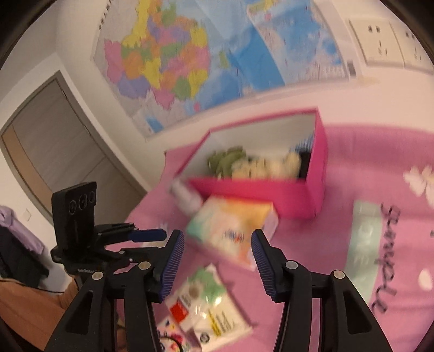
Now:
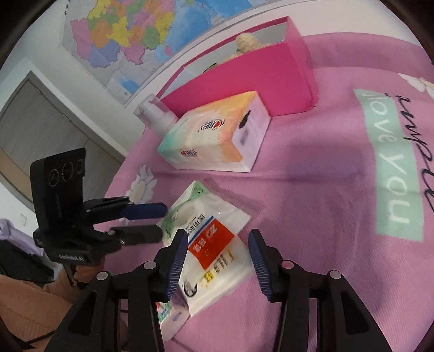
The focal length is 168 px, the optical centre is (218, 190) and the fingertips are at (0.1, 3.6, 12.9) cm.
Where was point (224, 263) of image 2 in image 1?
[228, 327]
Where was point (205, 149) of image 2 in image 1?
[226, 252]
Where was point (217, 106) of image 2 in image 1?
[239, 213]
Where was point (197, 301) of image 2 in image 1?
[208, 345]
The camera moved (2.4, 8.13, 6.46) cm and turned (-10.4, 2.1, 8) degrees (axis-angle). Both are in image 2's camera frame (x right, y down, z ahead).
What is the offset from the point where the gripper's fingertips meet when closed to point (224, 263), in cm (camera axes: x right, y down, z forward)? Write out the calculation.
In image 1: (228, 327)
Lens distortion: too large to triangulate
Depth by eye: about 12.0 cm
Right of the camera: about 0.5 cm
Down from the camera: about 5.6 cm
From the fingertips = (right, down, depth) - fingertips = (0.5, 5.6, 12.0) - (0.1, 3.6, 12.9) = (0.4, 2.0, -0.9) cm
Between the fingers? maybe
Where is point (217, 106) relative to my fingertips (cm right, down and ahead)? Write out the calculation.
In image 1: (239, 213)
Lens distortion: too large to triangulate
Depth by eye: about 17.3 cm
Right of the camera: about -0.1 cm
Down from the camera: about -9.5 cm
From the fingertips = (right, down, depth) - fingertips = (-0.1, -9.5, 17.3) - (0.1, 3.6, 12.9) = (-0.2, -13.1, 4.4) cm
Between the fingers? no
